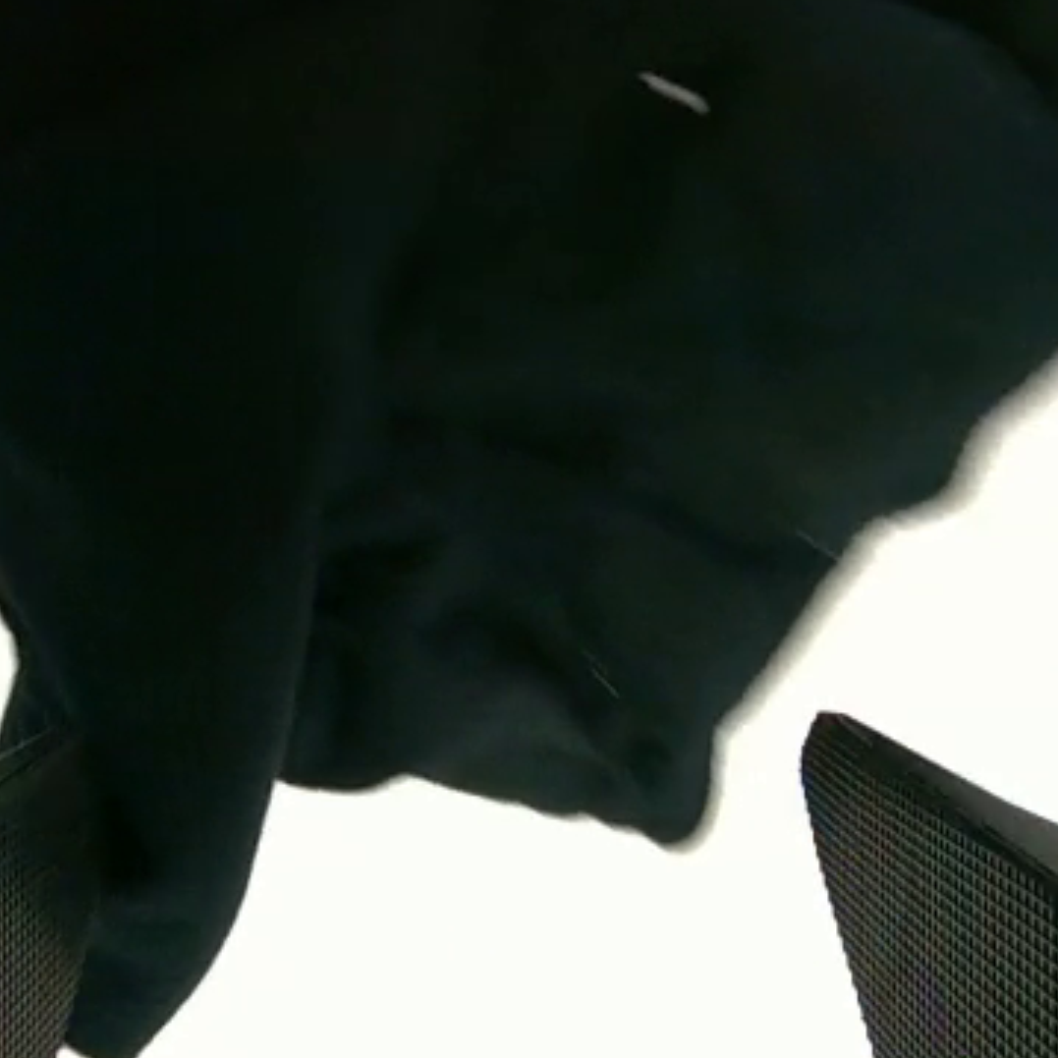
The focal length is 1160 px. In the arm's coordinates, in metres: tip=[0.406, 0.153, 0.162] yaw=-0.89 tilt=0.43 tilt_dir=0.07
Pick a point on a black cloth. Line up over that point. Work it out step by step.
Black cloth: pixel (434, 296)
Where the gripper would land: (297, 350)
Gap right in the picture ~ 0.016 m
Gap up in the picture ~ 0.035 m
Picture right, in the arm's axes = (cos(yaw), sin(yaw)) = (cos(-0.89), sin(-0.89)) = (0.629, -0.777)
Picture up, in the arm's axes = (-sin(yaw), cos(yaw)) = (0.777, 0.629)
Move = gap right * picture right + gap up * picture up = 0.016 * (0.629, -0.777) + 0.035 * (0.777, 0.629) = (0.037, 0.010) m
New position = tip + move = (0.406, 0.153) + (0.037, 0.010) = (0.443, 0.163) m
Distance to move = sqrt(0.037**2 + 0.010**2) = 0.038 m
Lined up already (within 0.02 m)? 0.038 >= 0.02, so no
